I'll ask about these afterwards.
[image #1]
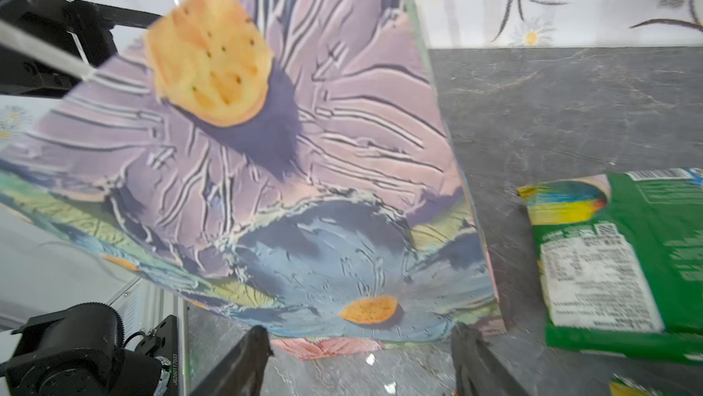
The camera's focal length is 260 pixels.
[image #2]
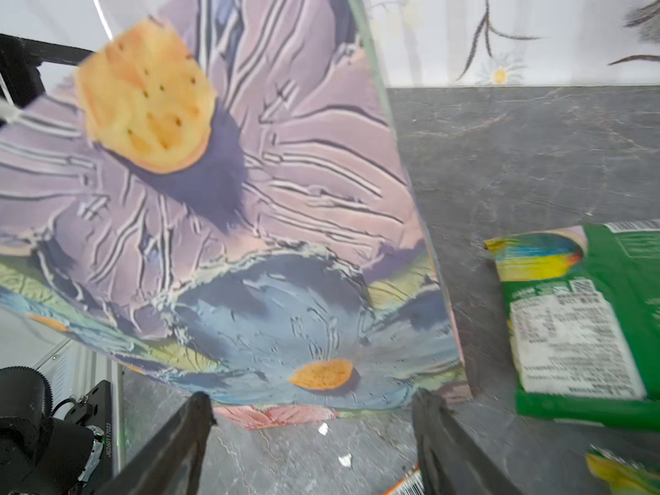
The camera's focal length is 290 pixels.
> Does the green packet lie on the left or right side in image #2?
Right.
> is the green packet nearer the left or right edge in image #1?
Right.
